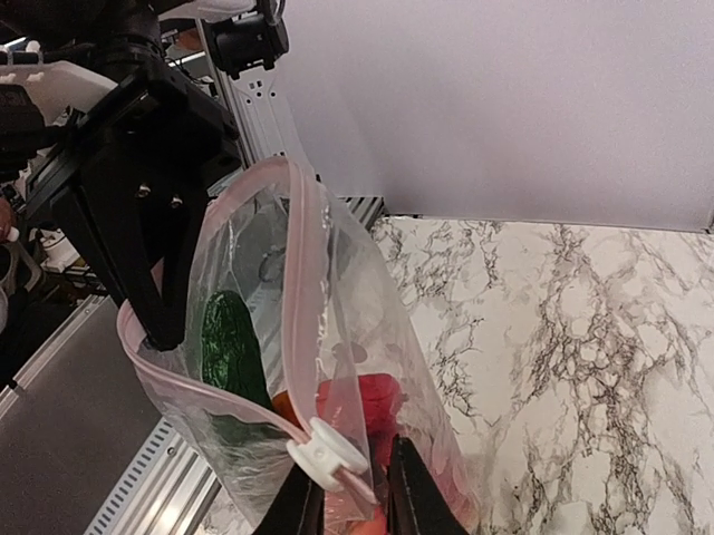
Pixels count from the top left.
How far does the spot at <653, 343> lie from the point of view of this shot (centimetres)? -> roughly 36.6 cm
How far does the spot at <375, 116> lie from the point of view of this shot (centimetres)? -> roughly 70.6 cm
How far does the spot at <397, 207> lie from the point of view of this shot (centimetres)? -> roughly 81.4 cm
How far does the spot at <488, 164> lie from the point of view of this shot (centimetres)? -> roughly 67.7 cm
How far does the spot at <536, 246> lie from the point of view of this shot (centimetres)? -> roughly 57.2 cm
How far does the spot at <388, 77> lie from the point of view of this shot (centimetres)? -> roughly 64.8 cm
